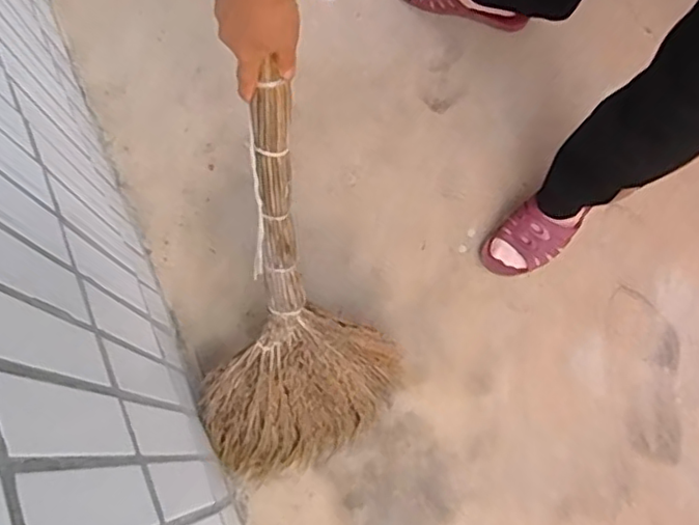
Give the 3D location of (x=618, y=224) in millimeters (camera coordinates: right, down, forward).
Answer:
(438, -62, 1061)

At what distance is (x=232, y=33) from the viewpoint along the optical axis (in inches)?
22.68

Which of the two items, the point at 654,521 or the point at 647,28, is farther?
the point at 647,28

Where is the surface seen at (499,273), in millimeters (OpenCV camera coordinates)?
(241, 18, 1047)

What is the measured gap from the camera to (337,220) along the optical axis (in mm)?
1075

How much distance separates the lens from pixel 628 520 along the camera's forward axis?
0.955 metres

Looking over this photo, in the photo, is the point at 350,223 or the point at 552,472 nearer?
the point at 552,472

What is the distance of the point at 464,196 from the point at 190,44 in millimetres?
561

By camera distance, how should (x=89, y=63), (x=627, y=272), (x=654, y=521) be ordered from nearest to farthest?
(x=654, y=521) → (x=627, y=272) → (x=89, y=63)

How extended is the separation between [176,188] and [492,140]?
0.547 m

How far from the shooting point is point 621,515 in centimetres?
95.6

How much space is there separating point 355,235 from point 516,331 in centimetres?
30.2

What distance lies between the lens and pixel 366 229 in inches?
42.12

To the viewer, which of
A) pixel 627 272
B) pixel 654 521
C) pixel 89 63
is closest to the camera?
pixel 654 521

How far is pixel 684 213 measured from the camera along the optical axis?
1.063 metres

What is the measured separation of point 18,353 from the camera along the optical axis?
59.2 centimetres

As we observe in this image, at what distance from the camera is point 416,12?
46.66 inches

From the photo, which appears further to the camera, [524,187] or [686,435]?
[524,187]

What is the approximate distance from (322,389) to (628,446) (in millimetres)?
471

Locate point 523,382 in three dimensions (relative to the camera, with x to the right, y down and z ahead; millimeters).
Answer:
(273, 188, 1022)

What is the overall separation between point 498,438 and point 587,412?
14.3 centimetres

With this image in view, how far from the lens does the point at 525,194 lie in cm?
108.8

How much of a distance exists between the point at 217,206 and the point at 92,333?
0.464m
